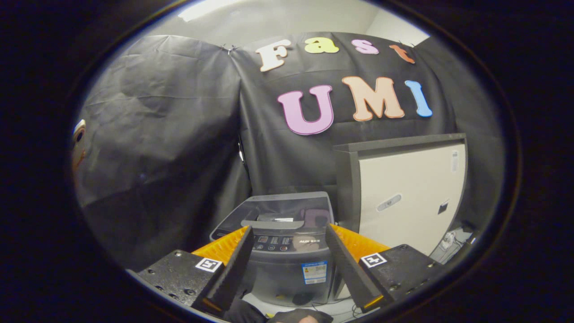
Prompt: is the surface at (x=303, y=119) closer than 20 cm to the camera
Yes or no?
Response: no

Prompt: Report the depth value at the surface at (x=273, y=186). Measure in cm. Reply in plain English.
Response: It's 42.5 cm away.

Prompt: Okay, the surface at (x=169, y=137) versus the surface at (x=305, y=108): which one's closer to the camera? Reply in plain English.
Response: That's the surface at (x=169, y=137).

Prompt: From this vantage point, how far off is the surface at (x=367, y=257) in cm? Reply in plain English.
Response: Estimated at 6.6 cm.

Prompt: What depth would a depth sensor at the camera report for the surface at (x=256, y=114) in cm? Reply in plain English.
Response: Approximately 40.2 cm.

Prompt: The surface at (x=367, y=257) to the surface at (x=303, y=119), how far in cm? Reply in plain English.
Response: About 38.8 cm.

Prompt: Along the viewing direction, how far away is the surface at (x=343, y=80) in cm? Reply in plain English.
Response: That's 32.2 cm.

